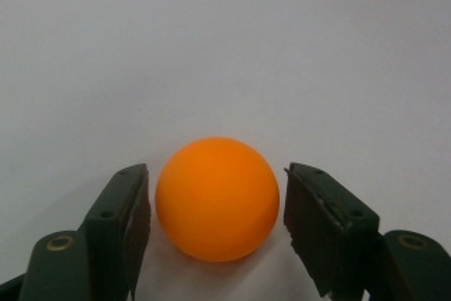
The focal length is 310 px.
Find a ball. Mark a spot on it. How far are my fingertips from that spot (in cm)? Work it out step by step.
Where the fingertips would meet: at (214, 189), depth ≈ 11.4 cm
Ball: at (217, 199), depth ≈ 7.2 cm
Ahead = object depth - fingertip depth = 7.2 - 11.4 = -4.2 cm
Right of the fingertips ≈ -0.3 cm
Down from the fingertips ≈ 0.0 cm
Total distance = √(ahead² + right² + down²) = √((-4.2)² + (-0.3)² + 0.0²) = 4.2 cm
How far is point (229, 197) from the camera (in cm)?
7.2
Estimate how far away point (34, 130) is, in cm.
13.0
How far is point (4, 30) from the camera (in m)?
0.156
